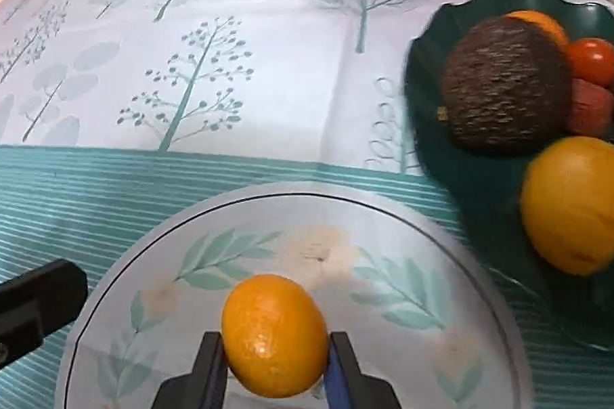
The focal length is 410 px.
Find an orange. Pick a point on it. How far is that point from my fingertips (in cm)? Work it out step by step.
Where the fingertips would meet: at (278, 349), depth ~ 12.9 cm
Orange: at (271, 321), depth ~ 10.4 cm
Forward = object depth - fingertip depth = 10.4 - 12.9 = -2.5 cm
Right of the fingertips ~ -0.2 cm
Down from the fingertips ~ -1.5 cm
Total distance = sqrt(forward**2 + right**2 + down**2) = sqrt((-2.5)**2 + (-0.2)**2 + (-1.5)**2) = 2.9 cm
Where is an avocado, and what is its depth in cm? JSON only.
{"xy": [508, 82], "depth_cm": 13.7}
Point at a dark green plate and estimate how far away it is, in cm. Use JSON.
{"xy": [612, 312], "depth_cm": 12.5}
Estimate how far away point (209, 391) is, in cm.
8.5
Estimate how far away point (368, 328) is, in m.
0.16
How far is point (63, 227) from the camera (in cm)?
20.8
